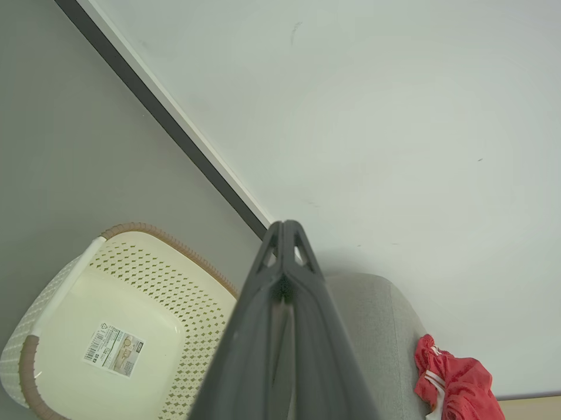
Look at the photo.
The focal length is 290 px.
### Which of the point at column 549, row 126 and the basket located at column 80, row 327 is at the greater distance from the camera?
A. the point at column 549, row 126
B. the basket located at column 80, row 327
A

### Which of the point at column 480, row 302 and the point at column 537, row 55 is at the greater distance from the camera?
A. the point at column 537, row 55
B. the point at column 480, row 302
B

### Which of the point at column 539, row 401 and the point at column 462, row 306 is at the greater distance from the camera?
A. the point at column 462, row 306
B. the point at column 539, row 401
B

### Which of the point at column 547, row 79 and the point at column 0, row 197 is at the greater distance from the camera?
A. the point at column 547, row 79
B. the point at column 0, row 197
A

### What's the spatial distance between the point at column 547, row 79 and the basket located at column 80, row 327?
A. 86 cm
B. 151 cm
A

